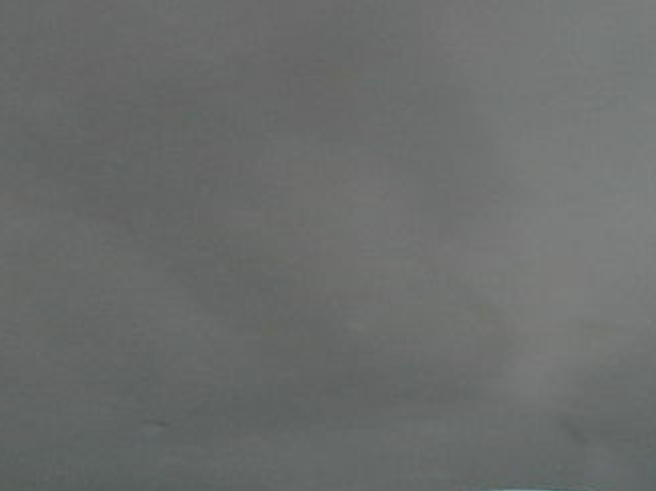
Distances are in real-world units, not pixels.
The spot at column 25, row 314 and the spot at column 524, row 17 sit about 98 millimeters from each other.
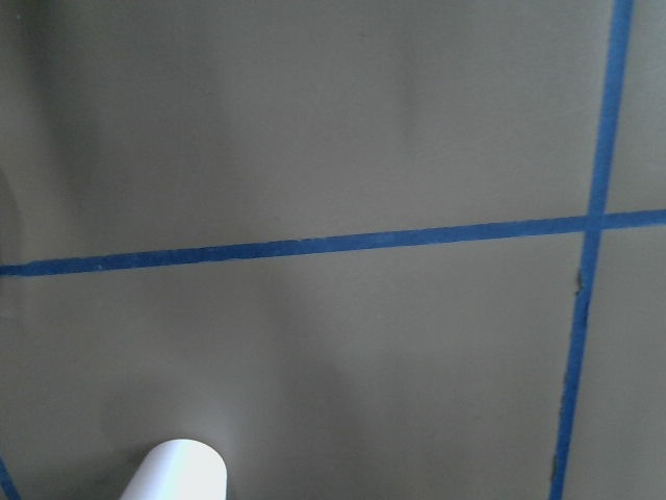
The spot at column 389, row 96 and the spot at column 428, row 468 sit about 262 millimeters from each other.
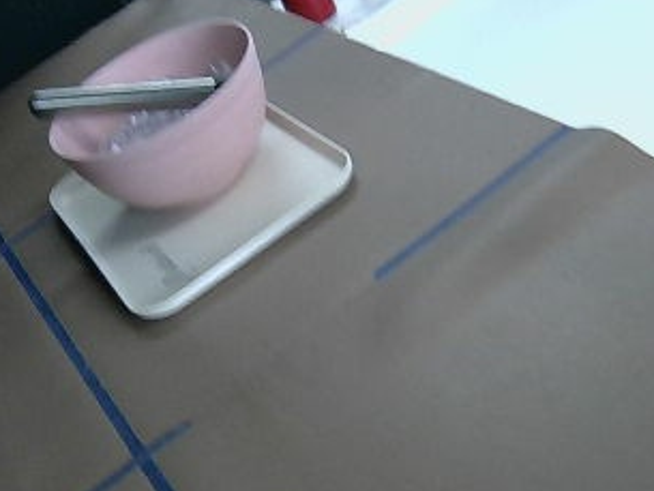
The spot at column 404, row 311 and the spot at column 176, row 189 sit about 267 millimeters from each other.
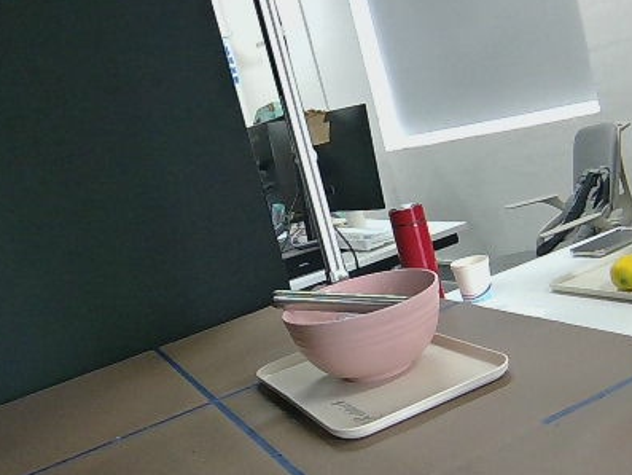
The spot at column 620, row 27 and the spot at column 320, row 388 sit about 2622 millimeters from each other.
